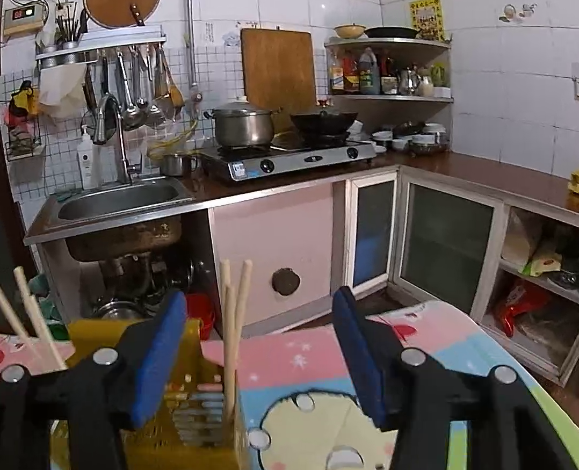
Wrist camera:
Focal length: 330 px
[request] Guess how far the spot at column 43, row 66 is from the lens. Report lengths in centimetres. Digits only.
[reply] 93.1
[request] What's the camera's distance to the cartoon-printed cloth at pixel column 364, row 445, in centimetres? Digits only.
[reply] 26.4
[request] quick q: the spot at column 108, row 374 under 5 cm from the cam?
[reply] nope
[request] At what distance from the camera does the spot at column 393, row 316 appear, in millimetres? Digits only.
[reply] 452
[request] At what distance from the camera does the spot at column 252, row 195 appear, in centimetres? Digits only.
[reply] 109.5
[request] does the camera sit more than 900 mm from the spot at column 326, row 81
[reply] yep
